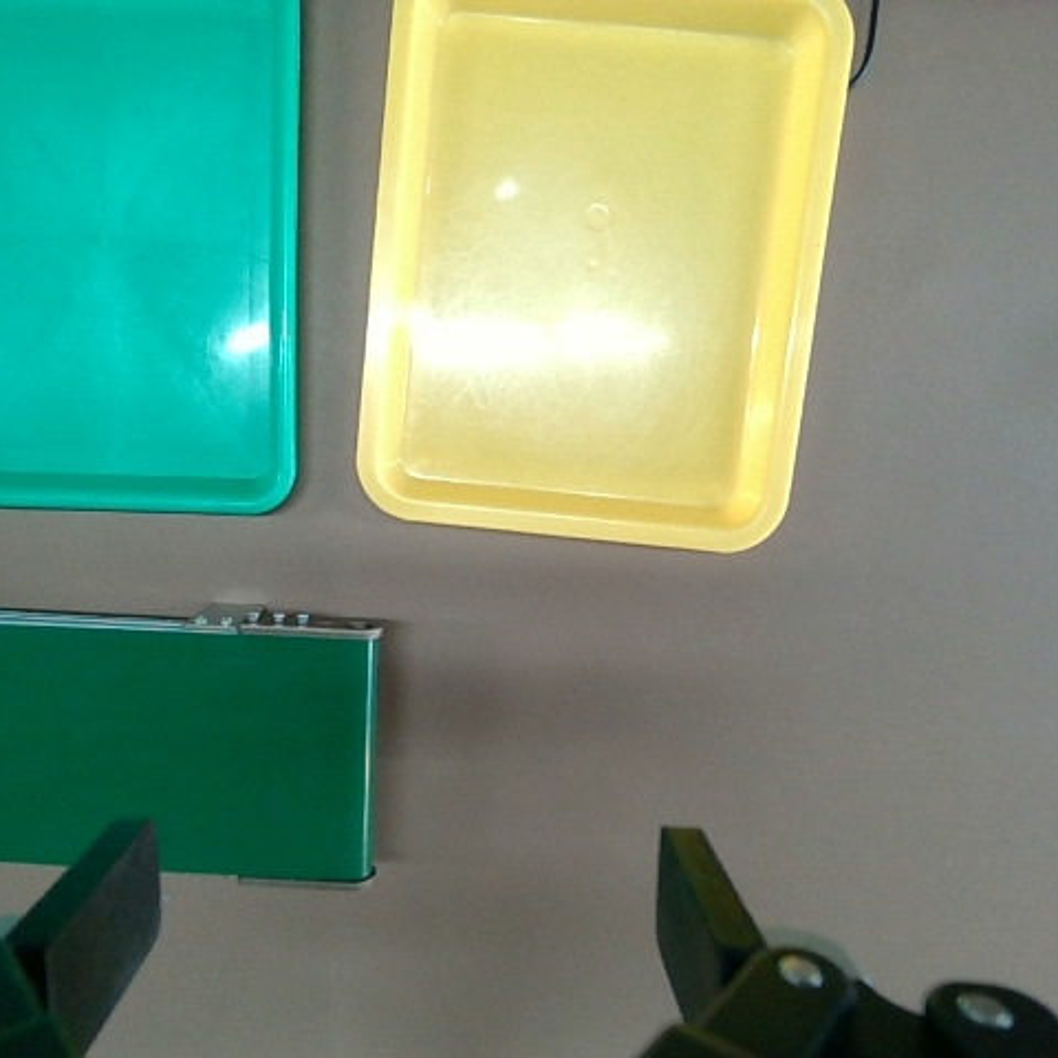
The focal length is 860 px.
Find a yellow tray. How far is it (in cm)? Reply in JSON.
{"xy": [607, 181], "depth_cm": 52.2}
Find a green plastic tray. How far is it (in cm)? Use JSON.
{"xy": [87, 155], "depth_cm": 52.9}
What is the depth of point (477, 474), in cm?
54.8
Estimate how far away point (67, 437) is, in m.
0.552
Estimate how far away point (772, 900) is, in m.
0.581
